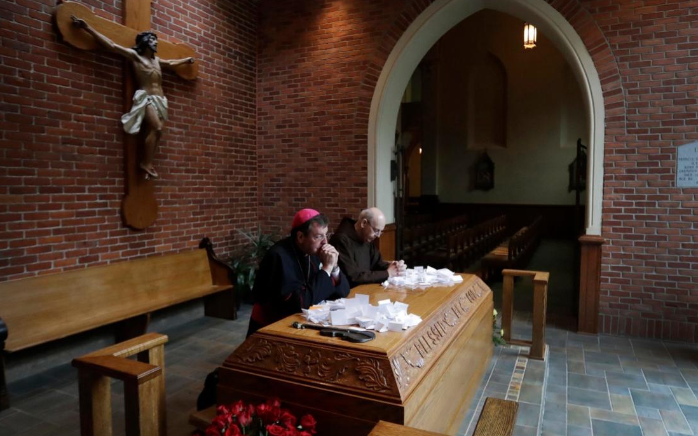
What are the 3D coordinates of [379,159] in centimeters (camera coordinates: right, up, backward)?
(39, 77, -622)

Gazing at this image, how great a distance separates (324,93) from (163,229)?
2778 millimetres

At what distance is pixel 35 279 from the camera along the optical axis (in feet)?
12.7

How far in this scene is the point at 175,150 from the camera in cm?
545

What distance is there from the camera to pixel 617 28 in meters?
5.06

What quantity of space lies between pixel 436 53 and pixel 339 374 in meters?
13.8

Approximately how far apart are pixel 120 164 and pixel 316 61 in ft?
9.83

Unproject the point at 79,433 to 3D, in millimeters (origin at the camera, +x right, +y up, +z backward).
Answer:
(-1761, -1403, -3019)

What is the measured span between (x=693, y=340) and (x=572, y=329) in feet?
3.62

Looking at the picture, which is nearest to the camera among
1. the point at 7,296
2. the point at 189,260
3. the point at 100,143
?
the point at 7,296

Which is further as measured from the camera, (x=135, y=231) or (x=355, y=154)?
(x=355, y=154)

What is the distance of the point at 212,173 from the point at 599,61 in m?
4.66

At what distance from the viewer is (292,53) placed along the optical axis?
6592mm

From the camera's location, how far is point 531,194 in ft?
44.4

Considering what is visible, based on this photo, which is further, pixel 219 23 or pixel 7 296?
pixel 219 23

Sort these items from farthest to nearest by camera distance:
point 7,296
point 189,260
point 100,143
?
point 189,260 > point 100,143 > point 7,296

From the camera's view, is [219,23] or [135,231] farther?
[219,23]

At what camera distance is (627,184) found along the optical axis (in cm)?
510

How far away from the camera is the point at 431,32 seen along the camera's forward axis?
244 inches

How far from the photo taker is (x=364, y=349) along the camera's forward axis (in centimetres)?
213

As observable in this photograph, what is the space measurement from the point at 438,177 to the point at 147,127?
1072 centimetres

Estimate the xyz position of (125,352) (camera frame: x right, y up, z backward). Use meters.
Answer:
(-1.08, -0.65, -2.23)

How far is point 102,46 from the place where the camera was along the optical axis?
441 cm
